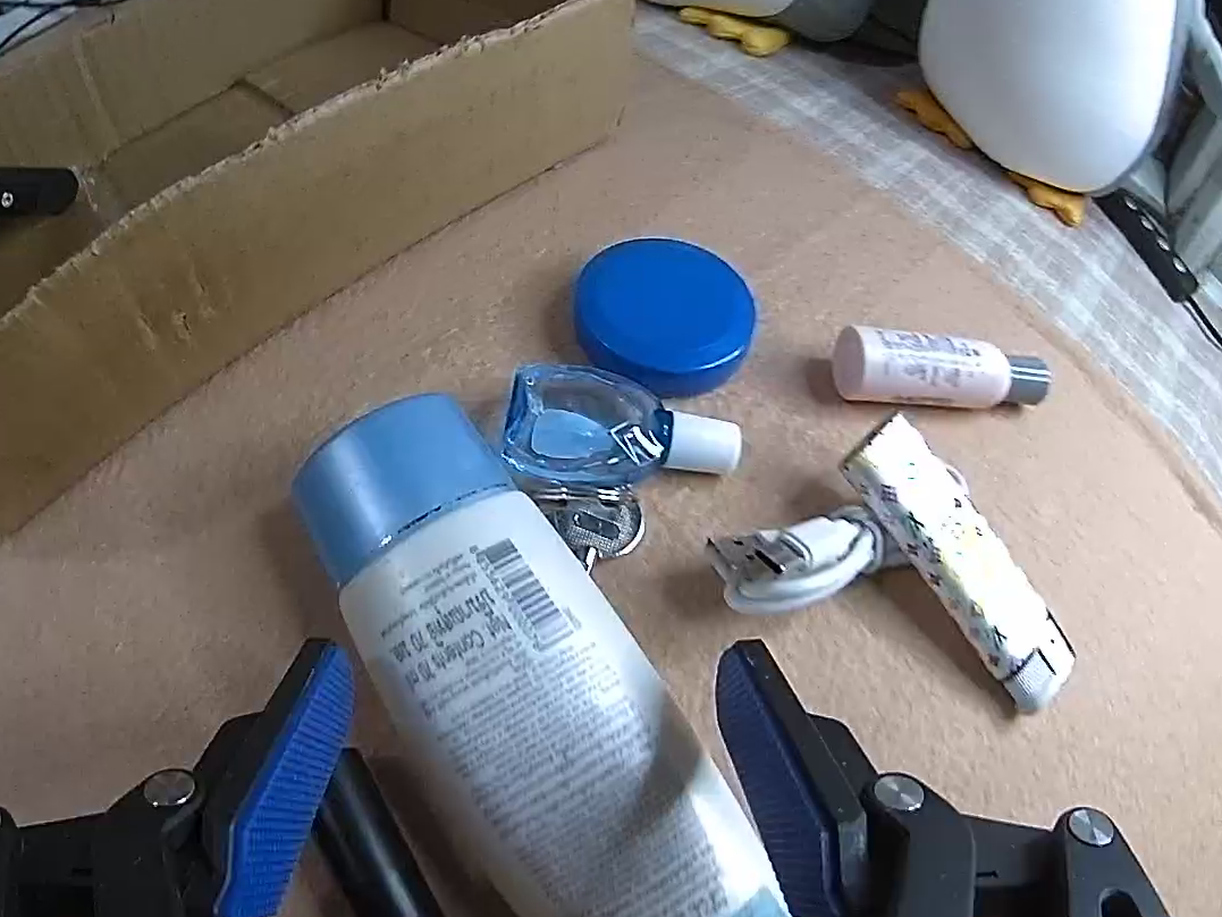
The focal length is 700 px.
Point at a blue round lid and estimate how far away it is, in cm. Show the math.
Location: (664, 313)
Edge pixels: (580, 274), (747, 352)
Span in pixels = sqrt((747 - 580)**2 + (352 - 274)**2) = 184 px
Real span ~ 4.9 cm
Distance from the camera = focal length * real span / span in pixels = 700 * 4.9 / 184 = 18.6 cm
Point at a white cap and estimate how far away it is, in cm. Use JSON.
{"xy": [708, 446], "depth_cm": 16.0}
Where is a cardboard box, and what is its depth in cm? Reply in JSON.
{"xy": [191, 103], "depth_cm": 25.4}
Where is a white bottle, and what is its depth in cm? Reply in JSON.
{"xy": [550, 739], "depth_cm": 11.2}
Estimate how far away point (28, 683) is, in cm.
13.9
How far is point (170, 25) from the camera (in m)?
0.22
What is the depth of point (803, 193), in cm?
22.5
